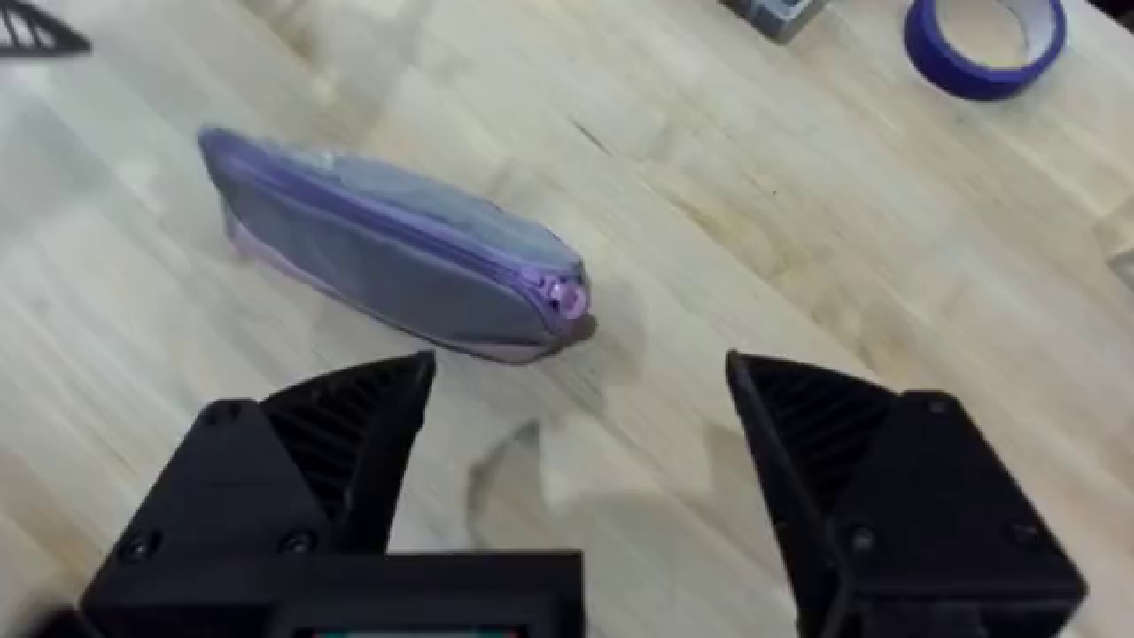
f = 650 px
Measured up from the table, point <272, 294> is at 0 centimetres.
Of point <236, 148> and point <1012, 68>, point <236, 148> is higher.
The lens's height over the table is 39 centimetres.
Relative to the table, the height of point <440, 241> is 9 centimetres.
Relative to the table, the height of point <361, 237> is 9 centimetres.
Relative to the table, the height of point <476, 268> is 9 centimetres.
